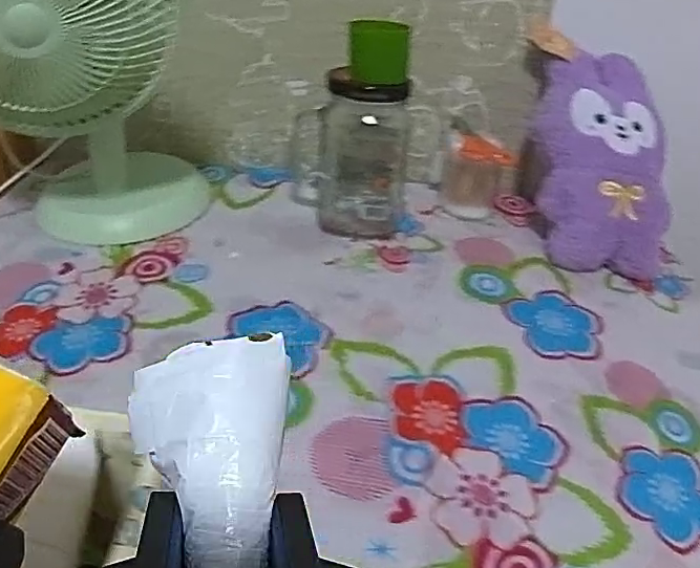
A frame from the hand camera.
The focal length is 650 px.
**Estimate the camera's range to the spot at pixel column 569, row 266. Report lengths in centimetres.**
56.8cm.

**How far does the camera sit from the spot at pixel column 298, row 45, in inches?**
24.6in.

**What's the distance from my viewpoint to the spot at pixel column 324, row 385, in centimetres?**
41.3cm.

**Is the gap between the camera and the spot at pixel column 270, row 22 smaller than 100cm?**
Yes.

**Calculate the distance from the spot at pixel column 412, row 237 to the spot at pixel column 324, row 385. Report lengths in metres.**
0.220m.

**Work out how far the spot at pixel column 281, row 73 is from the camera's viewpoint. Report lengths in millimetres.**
641mm.

